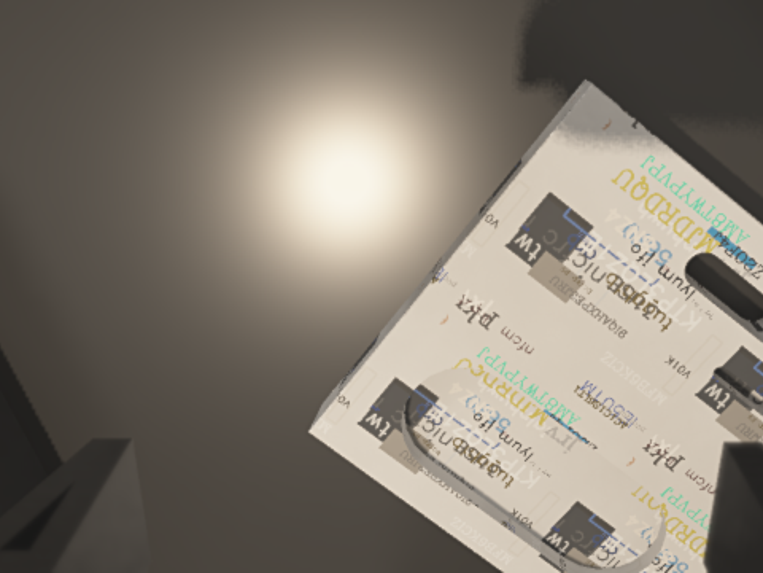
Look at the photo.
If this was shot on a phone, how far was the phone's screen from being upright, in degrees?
71

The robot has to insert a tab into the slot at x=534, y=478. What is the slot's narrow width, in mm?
47

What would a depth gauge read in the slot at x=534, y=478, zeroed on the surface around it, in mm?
9

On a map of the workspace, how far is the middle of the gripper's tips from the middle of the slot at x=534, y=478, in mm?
109

